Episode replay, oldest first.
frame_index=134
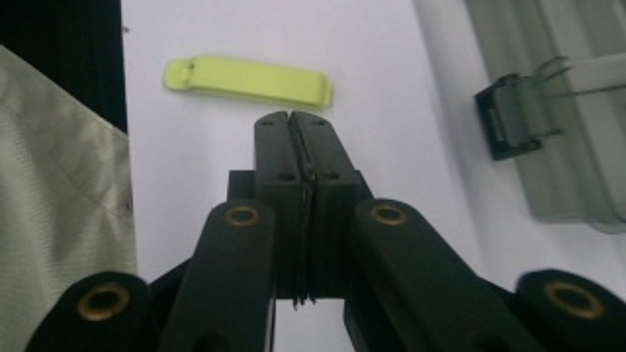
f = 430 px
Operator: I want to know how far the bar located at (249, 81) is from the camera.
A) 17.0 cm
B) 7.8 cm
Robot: A) 17.0 cm
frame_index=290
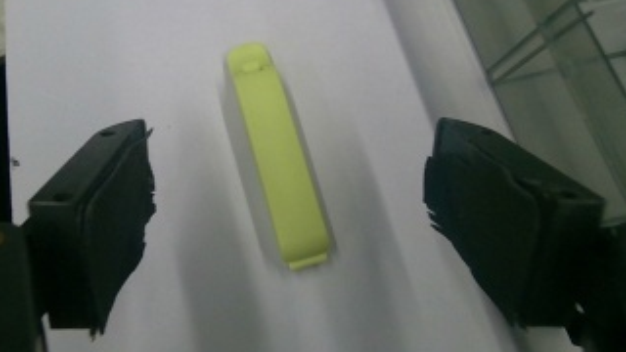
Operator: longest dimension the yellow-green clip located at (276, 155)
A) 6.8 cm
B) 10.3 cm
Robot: A) 6.8 cm
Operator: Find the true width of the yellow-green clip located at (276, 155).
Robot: 1.3 cm
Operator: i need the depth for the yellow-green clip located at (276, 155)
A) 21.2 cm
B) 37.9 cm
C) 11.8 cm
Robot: C) 11.8 cm
